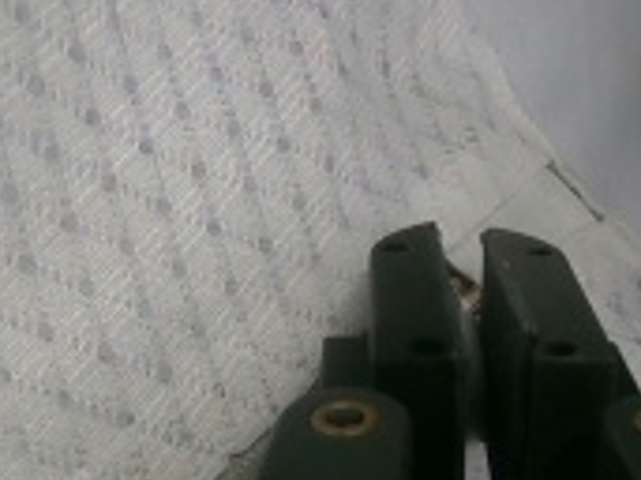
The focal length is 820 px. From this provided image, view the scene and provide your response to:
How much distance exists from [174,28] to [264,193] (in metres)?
0.025

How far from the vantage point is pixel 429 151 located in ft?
0.406

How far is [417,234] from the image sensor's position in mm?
108

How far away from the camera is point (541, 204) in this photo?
0.413 feet

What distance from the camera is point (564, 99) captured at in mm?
142

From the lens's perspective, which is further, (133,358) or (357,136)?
(357,136)

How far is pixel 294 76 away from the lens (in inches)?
4.66

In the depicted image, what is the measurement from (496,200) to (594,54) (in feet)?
0.145

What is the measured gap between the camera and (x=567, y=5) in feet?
0.495

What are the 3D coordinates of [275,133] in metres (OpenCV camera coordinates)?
(-0.006, -0.014, 0.115)

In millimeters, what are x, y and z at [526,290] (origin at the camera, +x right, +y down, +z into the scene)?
(23, 6, 89)

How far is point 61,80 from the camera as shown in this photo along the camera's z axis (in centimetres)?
10.7

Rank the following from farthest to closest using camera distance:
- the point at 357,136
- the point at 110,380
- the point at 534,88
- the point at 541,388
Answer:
1. the point at 534,88
2. the point at 357,136
3. the point at 110,380
4. the point at 541,388

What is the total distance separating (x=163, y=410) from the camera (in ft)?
0.323

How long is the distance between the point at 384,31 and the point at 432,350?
62 millimetres

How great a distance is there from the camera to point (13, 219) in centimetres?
10.0

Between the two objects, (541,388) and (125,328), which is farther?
(125,328)

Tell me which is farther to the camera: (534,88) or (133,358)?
(534,88)

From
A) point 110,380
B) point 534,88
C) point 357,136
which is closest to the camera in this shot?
point 110,380

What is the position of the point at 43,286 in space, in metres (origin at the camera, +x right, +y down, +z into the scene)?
(-0.032, 0.006, 0.099)

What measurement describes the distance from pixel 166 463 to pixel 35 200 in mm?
35

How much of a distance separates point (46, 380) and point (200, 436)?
0.061ft
